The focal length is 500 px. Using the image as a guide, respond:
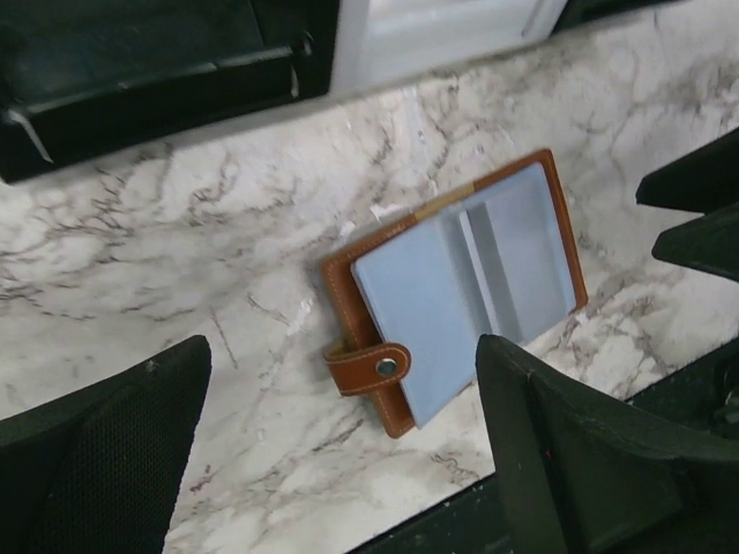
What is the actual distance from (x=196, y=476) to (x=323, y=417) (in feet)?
0.214

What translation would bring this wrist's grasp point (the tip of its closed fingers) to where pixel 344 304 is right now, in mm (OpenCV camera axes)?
(-4, -8, 84)

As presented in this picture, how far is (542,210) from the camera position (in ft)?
0.948

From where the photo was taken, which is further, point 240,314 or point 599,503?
point 240,314

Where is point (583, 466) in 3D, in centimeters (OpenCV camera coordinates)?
(3.4, 3.0, 7.9)

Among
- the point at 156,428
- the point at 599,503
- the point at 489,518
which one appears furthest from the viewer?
the point at 489,518

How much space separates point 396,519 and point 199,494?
0.114 metres

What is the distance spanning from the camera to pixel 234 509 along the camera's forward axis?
0.787ft

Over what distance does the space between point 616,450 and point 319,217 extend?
188 millimetres

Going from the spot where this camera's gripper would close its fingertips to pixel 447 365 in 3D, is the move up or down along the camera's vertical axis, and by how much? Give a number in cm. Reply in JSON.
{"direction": "down", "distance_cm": 2.6}

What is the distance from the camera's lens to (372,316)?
234 millimetres

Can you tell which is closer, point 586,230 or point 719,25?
point 586,230

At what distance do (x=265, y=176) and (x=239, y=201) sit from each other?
0.016 m

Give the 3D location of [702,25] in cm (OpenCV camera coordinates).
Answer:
(22.7, -17.1, 34.1)

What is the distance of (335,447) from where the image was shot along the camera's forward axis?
26.0cm

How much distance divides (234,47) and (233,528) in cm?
22.1

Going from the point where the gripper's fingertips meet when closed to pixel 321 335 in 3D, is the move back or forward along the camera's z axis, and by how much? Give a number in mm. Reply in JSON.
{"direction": "forward", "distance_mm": 99}

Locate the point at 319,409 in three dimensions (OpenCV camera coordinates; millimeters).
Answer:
(-25, 67, 253)

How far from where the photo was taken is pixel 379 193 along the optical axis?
0.252 m

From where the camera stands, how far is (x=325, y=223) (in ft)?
0.792

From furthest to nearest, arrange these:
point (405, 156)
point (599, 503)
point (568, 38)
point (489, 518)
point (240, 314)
1. point (489, 518)
2. point (568, 38)
3. point (405, 156)
4. point (240, 314)
5. point (599, 503)

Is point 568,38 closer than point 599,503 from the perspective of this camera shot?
No

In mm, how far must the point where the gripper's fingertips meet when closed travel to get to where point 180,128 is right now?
98

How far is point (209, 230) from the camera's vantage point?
0.717ft

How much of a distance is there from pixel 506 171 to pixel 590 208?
0.242ft

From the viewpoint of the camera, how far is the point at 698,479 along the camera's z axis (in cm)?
5.2

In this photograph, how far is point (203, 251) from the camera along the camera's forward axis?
21.8 centimetres
